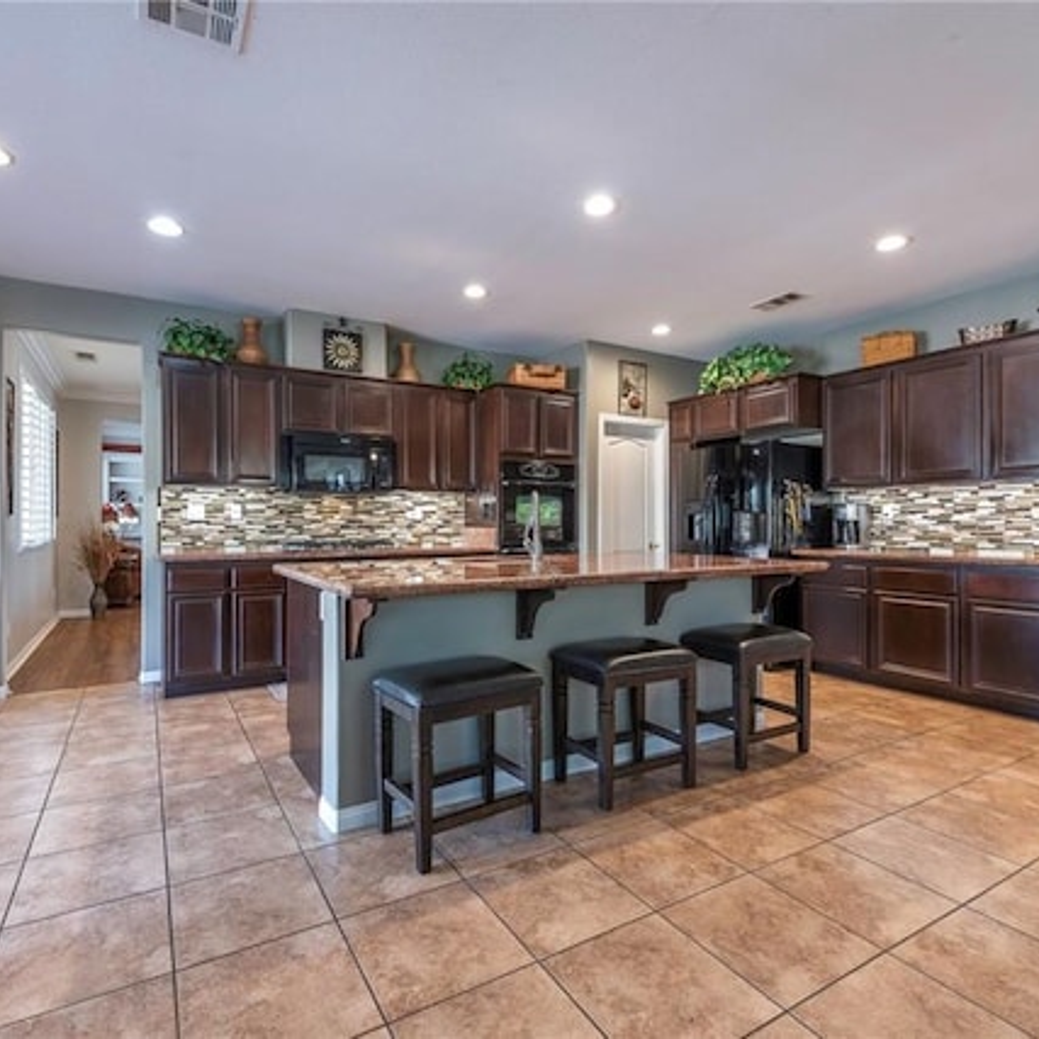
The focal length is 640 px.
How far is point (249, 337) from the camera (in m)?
4.67
